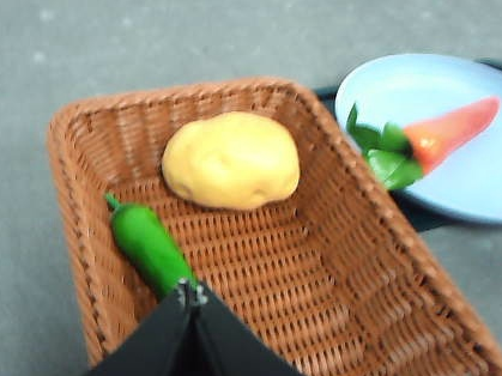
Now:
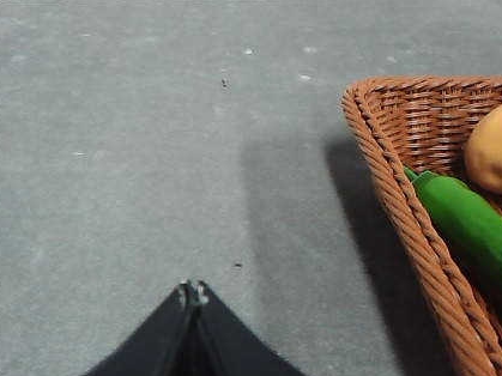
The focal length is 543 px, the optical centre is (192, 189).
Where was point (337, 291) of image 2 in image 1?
[55, 328]
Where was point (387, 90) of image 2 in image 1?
[92, 113]
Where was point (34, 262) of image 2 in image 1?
out of view
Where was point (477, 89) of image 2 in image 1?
[173, 100]
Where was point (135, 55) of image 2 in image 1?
out of view
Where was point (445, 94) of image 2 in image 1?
[146, 108]
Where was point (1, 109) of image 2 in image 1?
out of view
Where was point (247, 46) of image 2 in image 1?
out of view
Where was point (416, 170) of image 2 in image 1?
[132, 176]
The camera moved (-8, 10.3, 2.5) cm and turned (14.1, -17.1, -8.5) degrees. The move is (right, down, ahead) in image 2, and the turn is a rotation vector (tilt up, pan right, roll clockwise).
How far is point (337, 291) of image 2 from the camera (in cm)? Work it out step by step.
Same point in image 1: (55, 328)
Lens distortion: small
Corrected for the turn = (55, 328) rotated by (-14.1, 17.1, 8.5) degrees = (185, 463)
Shift in y = 463 - 291 = 172 px
Pixels from centre = 463 - 189 = 274 px
Depth = (focal length * move down - pixels from centre * move ahead) / shift = (543 * 10.3 - 274 * 2.5) / 172 = (5592.9 - 685) / 172 = 4907.9 / 172 = 28.5 cm
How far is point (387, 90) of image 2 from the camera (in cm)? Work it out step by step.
Same point in image 1: (92, 113)
Lens distortion: small
Corrected for the turn = (92, 113) rotated by (-14.1, 17.1, 8.5) degrees = (258, 246)
Shift in y = 246 - 90 = 156 px
Pixels from centre = 246 - 189 = 57 px
Depth = (focal length * move down - pixels from centre * move ahead) / shift = (543 * 10.3 - 57 * 2.5) / 156 = (5592.9 - 142.5) / 156 = 5450.4 / 156 = 34.9 cm
